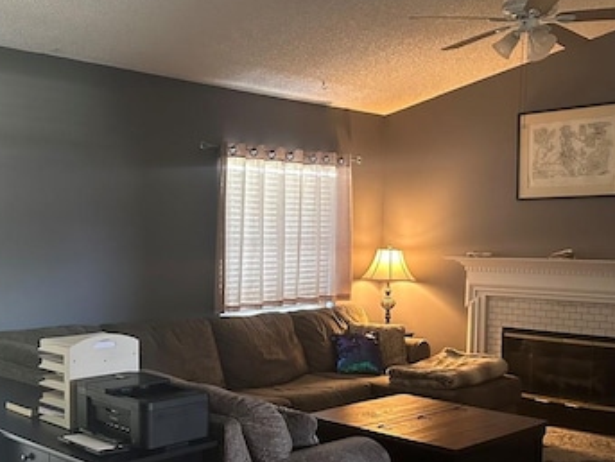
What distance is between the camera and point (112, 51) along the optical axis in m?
4.82

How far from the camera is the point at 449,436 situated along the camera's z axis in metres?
4.02

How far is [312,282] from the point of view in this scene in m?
6.54

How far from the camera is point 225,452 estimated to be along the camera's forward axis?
2726 mm

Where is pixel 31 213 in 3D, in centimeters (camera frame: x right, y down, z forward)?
(-164, -10, 464)

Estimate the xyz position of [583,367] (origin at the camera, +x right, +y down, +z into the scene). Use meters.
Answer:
(2.03, 1.02, 6.06)

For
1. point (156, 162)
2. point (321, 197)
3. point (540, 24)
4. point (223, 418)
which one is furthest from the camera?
point (321, 197)

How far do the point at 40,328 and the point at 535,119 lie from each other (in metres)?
3.99

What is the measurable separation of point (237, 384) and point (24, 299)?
62.0 inches

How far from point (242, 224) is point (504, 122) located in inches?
88.4

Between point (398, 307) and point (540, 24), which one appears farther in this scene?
point (398, 307)

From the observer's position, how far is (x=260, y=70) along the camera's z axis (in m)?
5.58

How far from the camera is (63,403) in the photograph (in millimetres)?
2779

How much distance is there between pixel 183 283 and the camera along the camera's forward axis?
5.58m

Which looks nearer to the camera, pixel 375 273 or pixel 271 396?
pixel 271 396

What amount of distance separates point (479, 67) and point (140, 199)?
282 cm

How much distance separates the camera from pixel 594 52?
239 inches

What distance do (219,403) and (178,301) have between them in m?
2.72

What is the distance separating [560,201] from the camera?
20.5ft

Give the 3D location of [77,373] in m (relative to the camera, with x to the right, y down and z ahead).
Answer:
(-0.82, 0.51, 2.78)

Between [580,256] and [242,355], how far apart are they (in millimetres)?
2619

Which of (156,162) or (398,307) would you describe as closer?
(156,162)

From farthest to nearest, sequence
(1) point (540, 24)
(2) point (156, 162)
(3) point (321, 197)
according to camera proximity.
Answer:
(3) point (321, 197)
(2) point (156, 162)
(1) point (540, 24)
